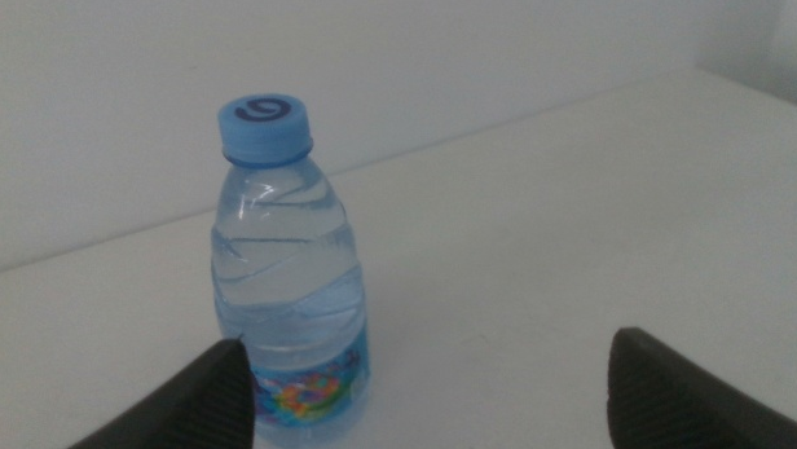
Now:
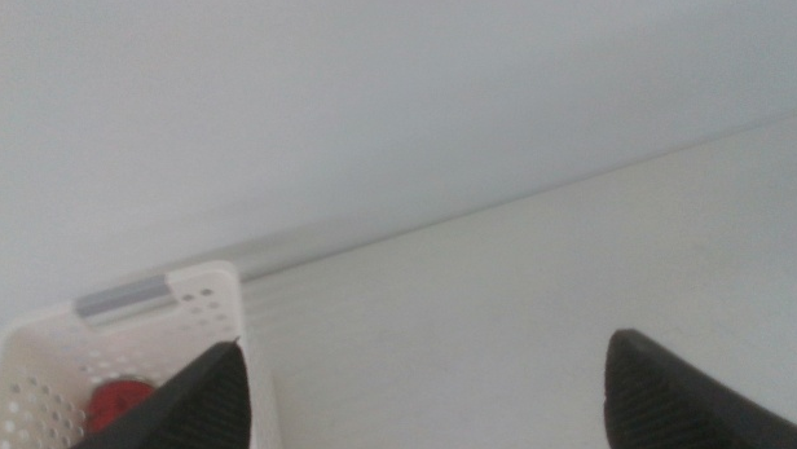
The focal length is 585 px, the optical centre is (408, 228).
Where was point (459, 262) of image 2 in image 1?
[127, 290]
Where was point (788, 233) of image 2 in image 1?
[582, 213]
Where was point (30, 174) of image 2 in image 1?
out of view
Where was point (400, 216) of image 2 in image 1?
[38, 233]
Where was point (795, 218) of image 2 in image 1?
[587, 197]
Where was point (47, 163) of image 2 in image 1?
out of view
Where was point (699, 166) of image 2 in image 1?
[472, 155]
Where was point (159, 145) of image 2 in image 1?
out of view
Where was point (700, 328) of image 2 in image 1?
[483, 338]
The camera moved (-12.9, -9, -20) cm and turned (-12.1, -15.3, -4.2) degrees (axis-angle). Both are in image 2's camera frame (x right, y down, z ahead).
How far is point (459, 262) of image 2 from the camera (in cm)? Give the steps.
Same point in image 1: (127, 290)
Lens distortion: small
With the camera's turn undone = (127, 290) rotated by (12.1, 15.3, 4.2) degrees = (302, 152)
Disparity in x = 302 − 459 = -157 px
Pixels from centre = 302 − 408 = -106 px
Depth = (focal length × move right − pixels from centre × move ahead) ÷ disparity = (585 × (-12.9) − (-106) × (-20)) ÷ (-157) = (-7546.5 − 2120) ÷ (-157) = -9666.5 ÷ (-157) = 61.6 cm
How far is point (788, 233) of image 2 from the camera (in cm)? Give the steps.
Same point in image 1: (582, 213)
Lens distortion: small
With the camera's turn undone = (582, 213) rotated by (12.1, 15.3, 4.2) degrees = (786, 97)
Disparity in y = 97 − 233 = -136 px
Pixels from centre = 97 − 228 = -131 px
Depth = (focal length × move down − pixels from centre × move ahead) ÷ disparity = (585 × (-9) − (-131) × (-20)) ÷ (-136) = (-5265 − 2620) ÷ (-136) = -7885 ÷ (-136) = 58.0 cm
